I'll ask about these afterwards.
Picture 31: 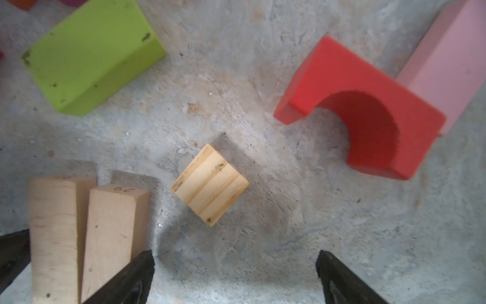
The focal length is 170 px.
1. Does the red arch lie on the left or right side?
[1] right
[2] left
1
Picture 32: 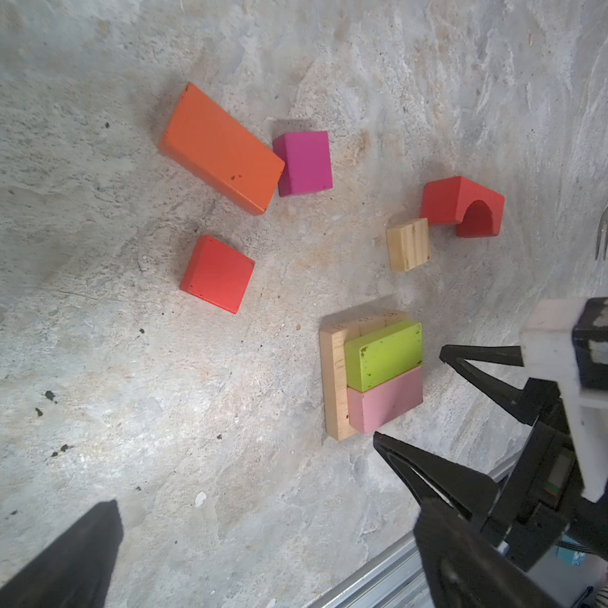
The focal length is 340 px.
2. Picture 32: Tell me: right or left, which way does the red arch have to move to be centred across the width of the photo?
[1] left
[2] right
1
